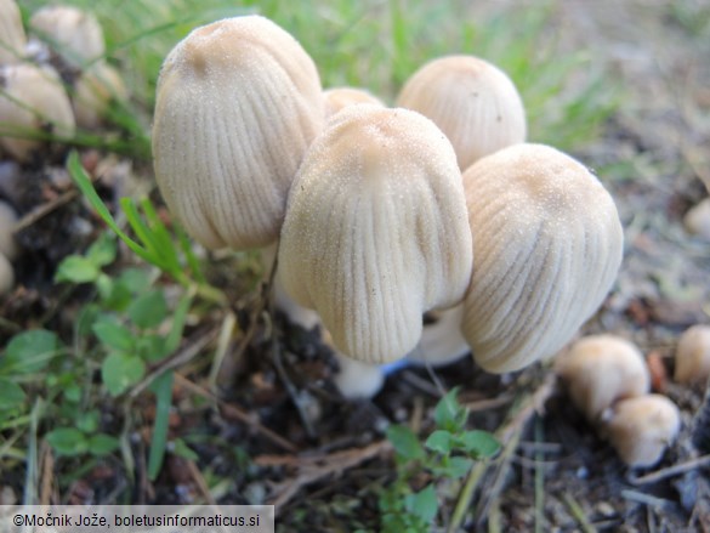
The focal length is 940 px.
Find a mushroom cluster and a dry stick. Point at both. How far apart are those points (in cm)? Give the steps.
Mushroom cluster: at (386, 202), depth ≈ 10.3 cm
Dry stick: at (318, 468), depth ≈ 12.8 cm
Gap in the image plane ≈ 3.6 cm
Depth gap = 12.8 − 10.3 = 2.5 cm
Straight-line distance = √(gap in the image plane² + depth gap²) = √(3.6² + 2.5²) = 4.4 cm
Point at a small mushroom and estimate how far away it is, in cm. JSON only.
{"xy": [378, 231], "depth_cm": 10.4}
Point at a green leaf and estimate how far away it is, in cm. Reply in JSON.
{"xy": [160, 423], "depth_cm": 12.3}
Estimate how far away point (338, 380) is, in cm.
13.4
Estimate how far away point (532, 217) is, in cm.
10.9
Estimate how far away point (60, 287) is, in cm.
13.9
